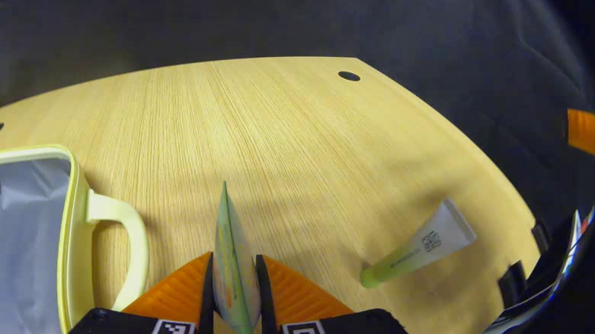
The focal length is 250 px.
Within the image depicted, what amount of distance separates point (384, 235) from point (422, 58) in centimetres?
63.7

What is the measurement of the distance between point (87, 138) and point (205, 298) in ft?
1.110

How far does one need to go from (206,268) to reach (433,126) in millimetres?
498

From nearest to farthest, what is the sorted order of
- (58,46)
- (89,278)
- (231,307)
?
(231,307)
(89,278)
(58,46)

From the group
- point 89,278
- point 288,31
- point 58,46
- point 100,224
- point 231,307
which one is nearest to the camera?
point 231,307

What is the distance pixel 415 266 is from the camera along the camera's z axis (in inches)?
5.86

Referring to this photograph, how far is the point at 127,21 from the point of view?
314 millimetres

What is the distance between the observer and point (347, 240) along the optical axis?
246 mm

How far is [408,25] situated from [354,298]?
0.734m

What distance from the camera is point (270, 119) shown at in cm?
36.2

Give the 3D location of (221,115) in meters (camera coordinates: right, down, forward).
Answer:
(-0.113, -0.090, 0.349)

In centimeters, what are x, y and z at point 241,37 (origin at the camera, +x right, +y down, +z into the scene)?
(-11.2, -33.7, 47.5)

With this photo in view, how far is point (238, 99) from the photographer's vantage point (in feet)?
1.272

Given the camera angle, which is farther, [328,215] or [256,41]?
[256,41]

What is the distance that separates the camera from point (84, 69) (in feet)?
1.114

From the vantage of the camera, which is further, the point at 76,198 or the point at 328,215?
the point at 328,215

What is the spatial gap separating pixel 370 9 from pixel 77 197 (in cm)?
77.4

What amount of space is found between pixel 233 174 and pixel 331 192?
11.7 cm

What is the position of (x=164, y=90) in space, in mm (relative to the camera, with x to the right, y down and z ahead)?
(-236, -161, 374)

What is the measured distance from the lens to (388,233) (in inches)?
10.28

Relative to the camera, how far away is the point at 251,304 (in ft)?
0.302

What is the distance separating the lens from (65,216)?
0.122 meters

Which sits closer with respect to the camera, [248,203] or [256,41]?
[248,203]
